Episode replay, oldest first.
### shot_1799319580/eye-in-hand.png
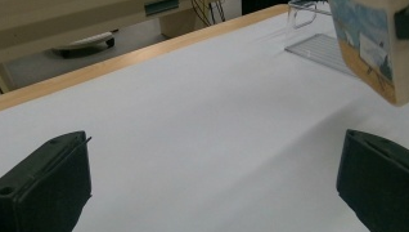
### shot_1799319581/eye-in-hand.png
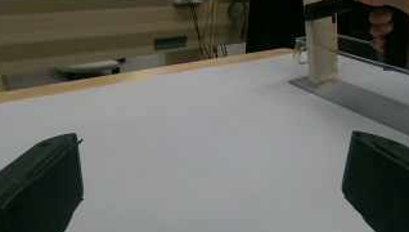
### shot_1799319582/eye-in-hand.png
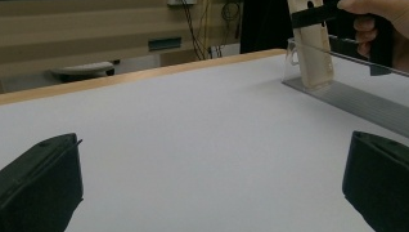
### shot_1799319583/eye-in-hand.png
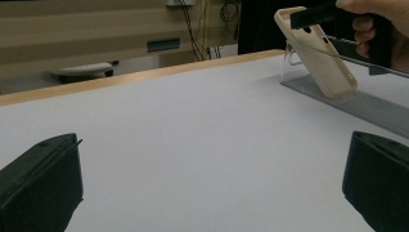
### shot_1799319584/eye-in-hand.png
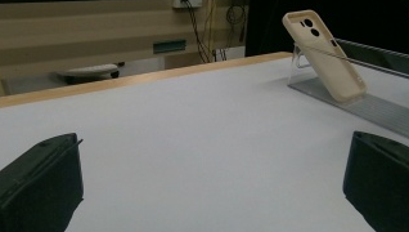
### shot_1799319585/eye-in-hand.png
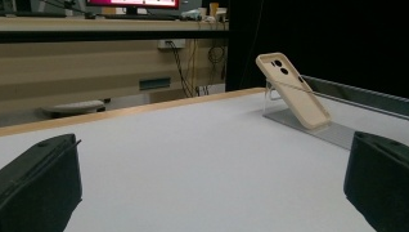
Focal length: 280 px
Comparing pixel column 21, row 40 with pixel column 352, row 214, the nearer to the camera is pixel column 352, row 214.
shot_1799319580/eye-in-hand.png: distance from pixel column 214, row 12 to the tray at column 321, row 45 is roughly 1401 millimeters
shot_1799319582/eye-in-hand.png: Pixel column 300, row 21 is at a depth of 414 millimeters.
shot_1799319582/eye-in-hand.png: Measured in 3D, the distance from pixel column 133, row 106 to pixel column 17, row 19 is 1139 millimeters.
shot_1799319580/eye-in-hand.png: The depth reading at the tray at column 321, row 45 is 463 millimeters.
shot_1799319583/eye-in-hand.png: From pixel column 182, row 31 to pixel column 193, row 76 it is 1242 millimeters.
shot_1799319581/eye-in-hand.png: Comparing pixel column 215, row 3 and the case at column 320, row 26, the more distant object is pixel column 215, row 3.
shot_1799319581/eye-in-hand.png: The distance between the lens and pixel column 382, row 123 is 374 millimeters.
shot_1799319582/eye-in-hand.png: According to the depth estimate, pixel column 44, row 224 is 69 millimeters from the camera.
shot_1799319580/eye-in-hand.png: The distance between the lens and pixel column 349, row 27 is 240 millimeters.
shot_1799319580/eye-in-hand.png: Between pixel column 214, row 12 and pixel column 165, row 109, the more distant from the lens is pixel column 214, row 12.
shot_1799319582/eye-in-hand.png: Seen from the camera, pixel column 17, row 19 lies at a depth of 1160 millimeters.
